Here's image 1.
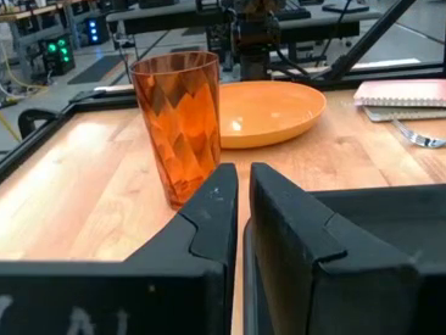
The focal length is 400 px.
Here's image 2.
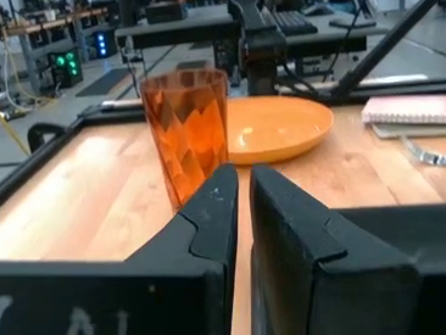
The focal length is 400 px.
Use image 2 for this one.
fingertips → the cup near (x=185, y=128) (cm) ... 26.3
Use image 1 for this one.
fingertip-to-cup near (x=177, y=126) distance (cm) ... 26.7
